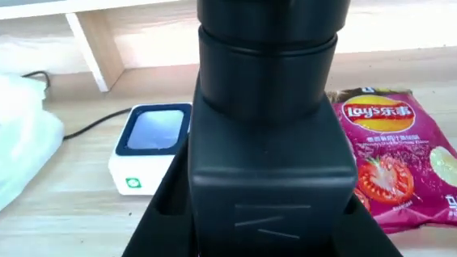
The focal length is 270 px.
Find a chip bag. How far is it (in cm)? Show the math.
Pixel: (398, 153)
Edges: (341, 91), (449, 225)
Apparent size = sqrt((449 - 341)^2 + (225 - 91)^2) = 172 px
Actual size: about 18.3 cm
Depth = focal length * actual size / apparent size = 270 * 18.3 / 172 = 28.7 cm
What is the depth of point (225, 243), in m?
0.073
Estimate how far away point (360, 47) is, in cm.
51.7
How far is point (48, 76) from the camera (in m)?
0.620
